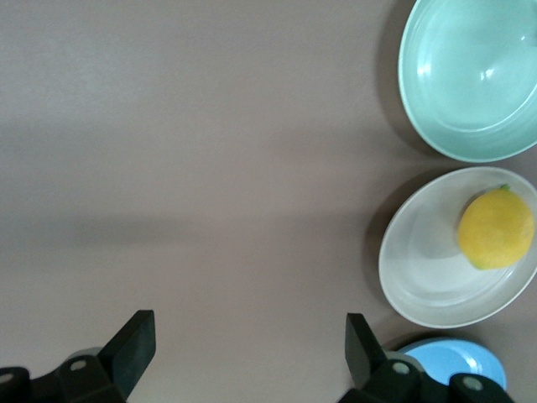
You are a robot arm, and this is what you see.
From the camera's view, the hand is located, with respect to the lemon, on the left.
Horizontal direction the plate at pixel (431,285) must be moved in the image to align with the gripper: left.
